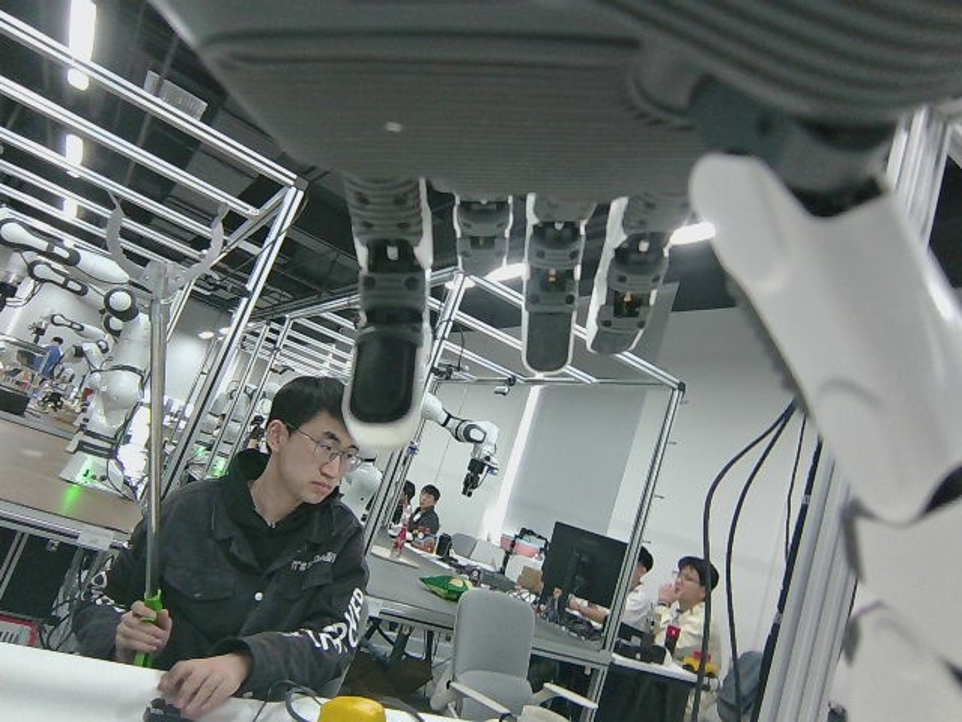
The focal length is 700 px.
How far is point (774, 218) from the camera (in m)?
0.078
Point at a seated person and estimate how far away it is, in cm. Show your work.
Location: (269, 587)
Edge pixels: (182, 487), (349, 663)
Span in the image = sqrt((349 - 182)**2 + (663 - 487)**2) = 243 px
Physical span ~ 46.1 cm
Depth = focal length * physical span / span in the image = 700 * 46.1 / 243 = 132.8 cm
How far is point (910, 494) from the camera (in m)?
0.076
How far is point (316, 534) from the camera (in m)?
1.338
